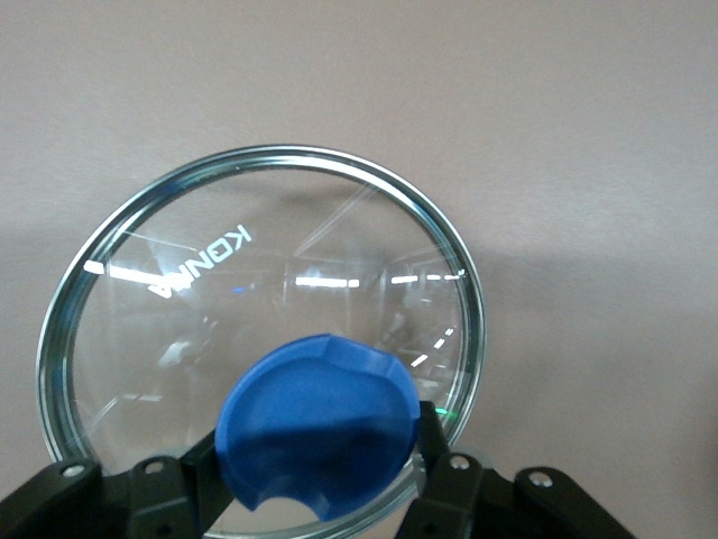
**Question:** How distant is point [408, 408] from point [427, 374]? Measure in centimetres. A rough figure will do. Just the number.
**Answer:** 10

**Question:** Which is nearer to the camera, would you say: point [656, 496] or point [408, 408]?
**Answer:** point [408, 408]

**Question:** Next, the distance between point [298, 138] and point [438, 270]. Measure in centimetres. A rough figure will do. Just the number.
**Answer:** 10

